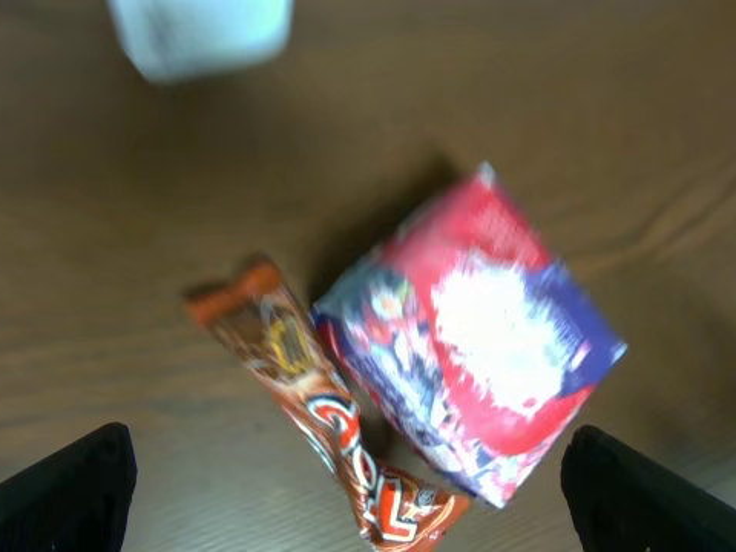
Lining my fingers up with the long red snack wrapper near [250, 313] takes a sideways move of 4.8 centimeters left.
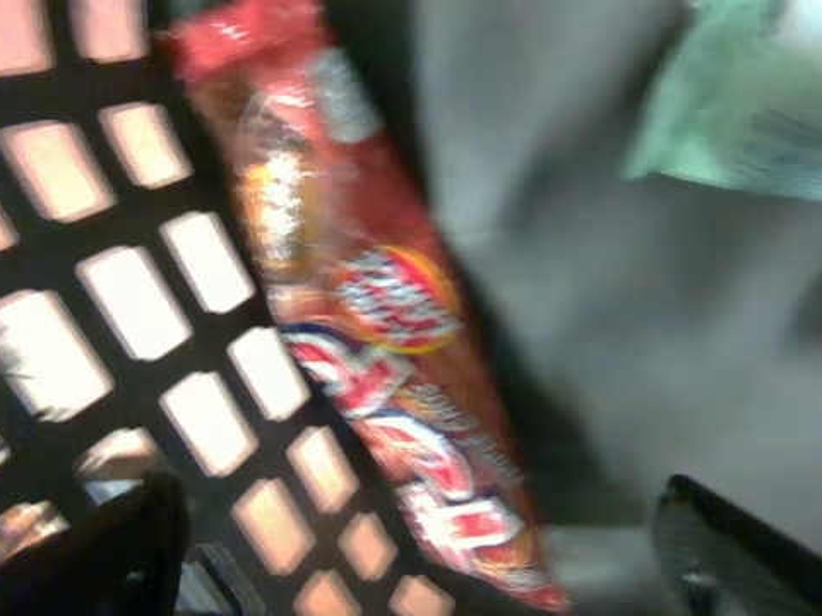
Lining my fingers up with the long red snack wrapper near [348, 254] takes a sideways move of 1.6 centimeters left.
